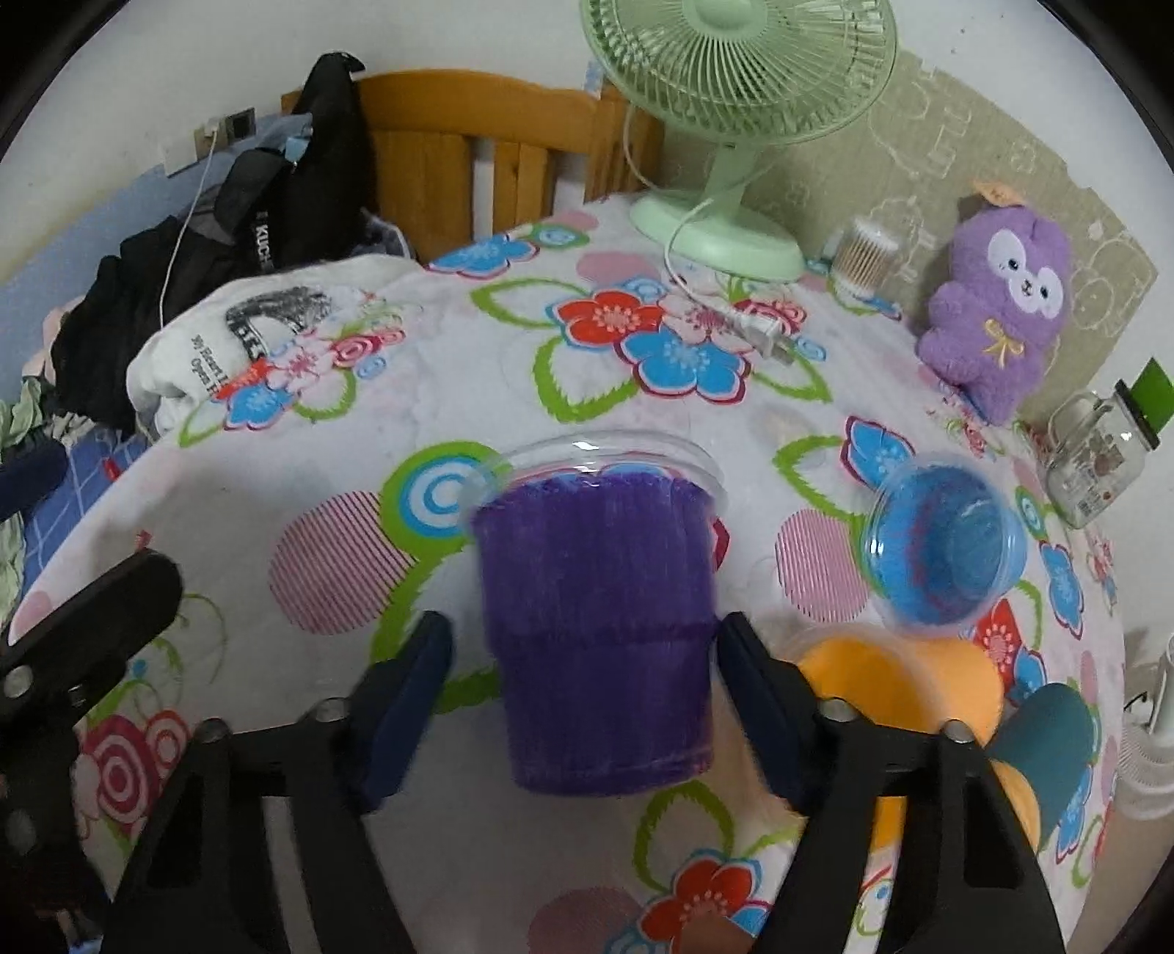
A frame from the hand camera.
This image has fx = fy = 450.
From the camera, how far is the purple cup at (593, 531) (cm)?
Looks like 9.7 cm.

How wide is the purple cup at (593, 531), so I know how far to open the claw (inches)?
roughly 2.2 in

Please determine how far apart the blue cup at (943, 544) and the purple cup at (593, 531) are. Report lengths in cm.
About 17.2 cm.

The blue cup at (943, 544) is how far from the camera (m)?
0.156 m or so.

